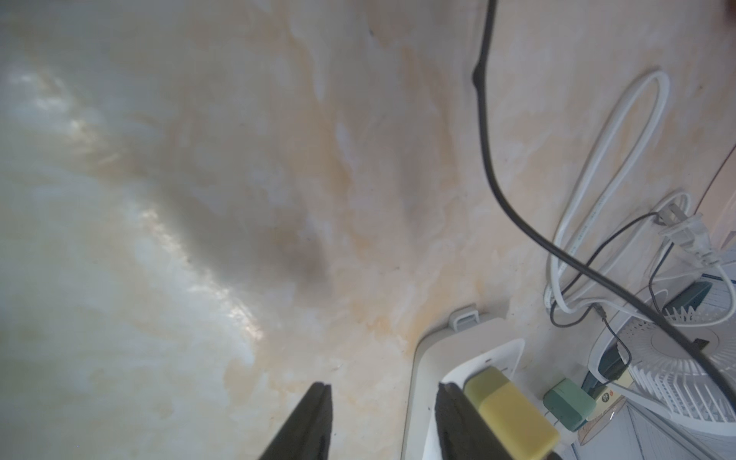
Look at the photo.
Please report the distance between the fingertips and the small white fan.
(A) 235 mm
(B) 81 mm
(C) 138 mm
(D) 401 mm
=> (D) 401 mm
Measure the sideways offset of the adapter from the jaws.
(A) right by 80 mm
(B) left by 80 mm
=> (A) right by 80 mm
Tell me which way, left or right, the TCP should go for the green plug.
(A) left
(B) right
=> (B) right
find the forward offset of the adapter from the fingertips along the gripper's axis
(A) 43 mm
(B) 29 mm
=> (B) 29 mm
